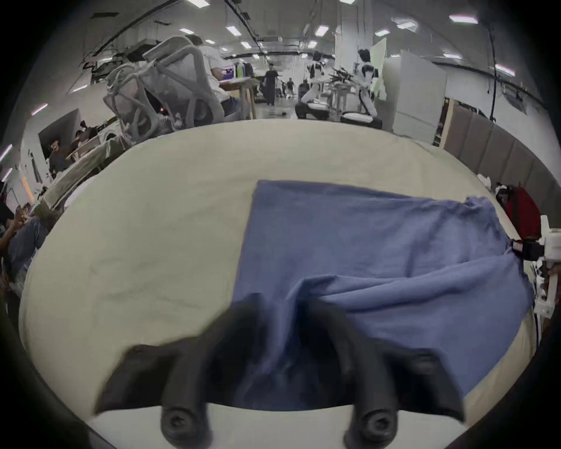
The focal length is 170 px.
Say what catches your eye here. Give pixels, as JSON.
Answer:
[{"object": "shirt", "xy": [379, 248]}]

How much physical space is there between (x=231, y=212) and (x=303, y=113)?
3501 millimetres

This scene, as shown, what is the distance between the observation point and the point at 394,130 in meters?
2.16

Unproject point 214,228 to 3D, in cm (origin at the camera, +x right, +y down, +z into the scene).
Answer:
(-8.0, 0.4, 19.1)

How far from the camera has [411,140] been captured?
24.69 inches

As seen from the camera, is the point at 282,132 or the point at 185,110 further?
the point at 185,110

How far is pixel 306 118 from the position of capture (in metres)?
2.94

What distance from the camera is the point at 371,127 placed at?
7.055ft

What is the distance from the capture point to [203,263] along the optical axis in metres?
0.16

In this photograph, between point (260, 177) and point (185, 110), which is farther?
point (185, 110)

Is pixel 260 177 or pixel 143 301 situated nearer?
pixel 143 301

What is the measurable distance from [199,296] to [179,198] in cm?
17.7

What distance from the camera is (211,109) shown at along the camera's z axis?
0.82 meters

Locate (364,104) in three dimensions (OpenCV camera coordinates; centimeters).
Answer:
(137.5, -197.9, 203.9)

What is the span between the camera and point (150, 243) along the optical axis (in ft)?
0.56

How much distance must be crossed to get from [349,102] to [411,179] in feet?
11.47

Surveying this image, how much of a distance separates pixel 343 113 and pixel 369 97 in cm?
55.9

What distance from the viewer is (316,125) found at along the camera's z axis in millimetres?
592
